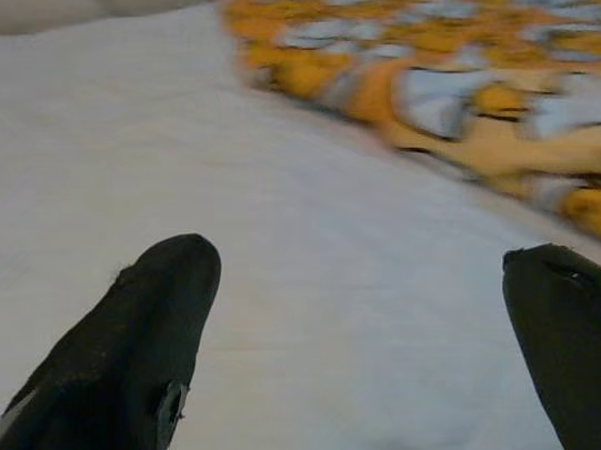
Work out how far point x=186, y=275 is from the camera's viewpoint. (in centimeters)

Approx. 8.5 centimeters.

Does point x=336, y=78 fall at a range of less than 91 centimeters from the camera? True or false?

True.

In this image, is point x=149, y=310 over 12 centimeters away from the camera? True or false?

False.

